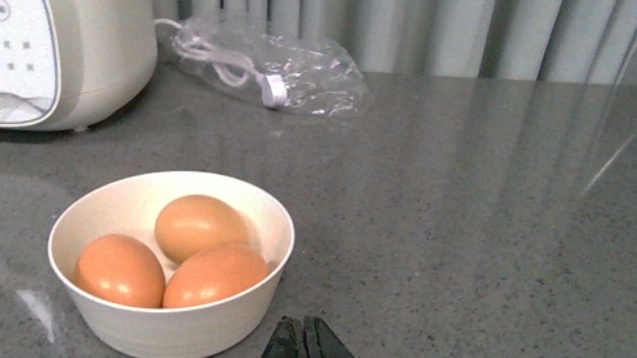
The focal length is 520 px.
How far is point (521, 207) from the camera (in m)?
0.38
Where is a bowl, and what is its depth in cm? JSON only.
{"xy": [186, 333], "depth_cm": 22.1}
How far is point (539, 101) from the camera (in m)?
0.58
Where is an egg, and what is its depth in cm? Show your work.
Position in the image: (119, 271)
Endpoints: (78, 260), (164, 278)
Size in pixels = sqrt((164 - 78)**2 + (278 - 260)**2) = 88 px
Real size ~ 4.1 cm
Depth = focal length * real size / size in pixels = 520 * 4.1 / 88 = 24.2 cm
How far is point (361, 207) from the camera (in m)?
0.37
